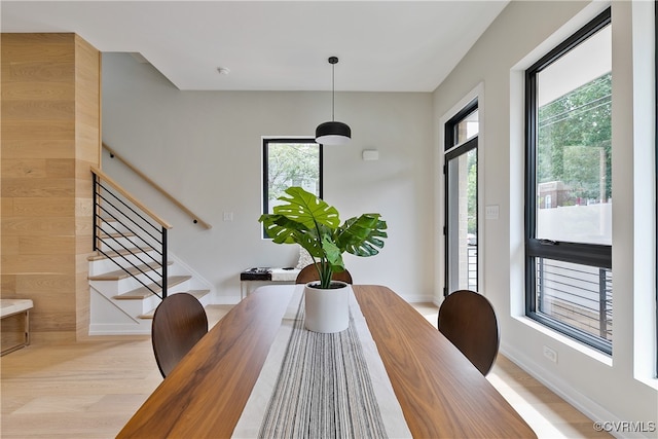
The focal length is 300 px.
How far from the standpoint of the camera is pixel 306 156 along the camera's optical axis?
423 centimetres

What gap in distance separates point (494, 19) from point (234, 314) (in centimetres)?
307

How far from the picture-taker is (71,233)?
279 centimetres

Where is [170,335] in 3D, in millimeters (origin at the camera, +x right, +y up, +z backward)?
(-622, -455, -1182)

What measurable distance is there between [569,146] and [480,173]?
85cm

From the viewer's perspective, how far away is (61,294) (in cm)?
277

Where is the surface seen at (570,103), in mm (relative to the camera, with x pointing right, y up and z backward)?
(1597, 769, -1998)

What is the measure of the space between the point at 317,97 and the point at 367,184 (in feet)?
4.50

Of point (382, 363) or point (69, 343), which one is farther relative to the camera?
point (69, 343)

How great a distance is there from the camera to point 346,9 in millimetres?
2449

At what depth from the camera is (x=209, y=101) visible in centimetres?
408

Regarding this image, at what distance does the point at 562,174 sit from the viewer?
204 centimetres

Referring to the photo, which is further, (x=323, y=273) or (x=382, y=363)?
(x=323, y=273)

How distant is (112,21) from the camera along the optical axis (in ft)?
8.48

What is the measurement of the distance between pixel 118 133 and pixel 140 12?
6.94ft

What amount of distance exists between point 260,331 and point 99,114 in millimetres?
3245

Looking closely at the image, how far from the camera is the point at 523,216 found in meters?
2.36

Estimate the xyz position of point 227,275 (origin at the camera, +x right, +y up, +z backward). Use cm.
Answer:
(-137, -75, -409)

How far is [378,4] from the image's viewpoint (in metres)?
2.40

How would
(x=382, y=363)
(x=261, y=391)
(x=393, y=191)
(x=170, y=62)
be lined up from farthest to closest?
(x=393, y=191) → (x=170, y=62) → (x=382, y=363) → (x=261, y=391)

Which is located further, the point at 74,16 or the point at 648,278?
the point at 74,16

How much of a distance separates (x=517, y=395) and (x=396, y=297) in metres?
1.13

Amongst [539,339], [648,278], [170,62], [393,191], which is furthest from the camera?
[393,191]
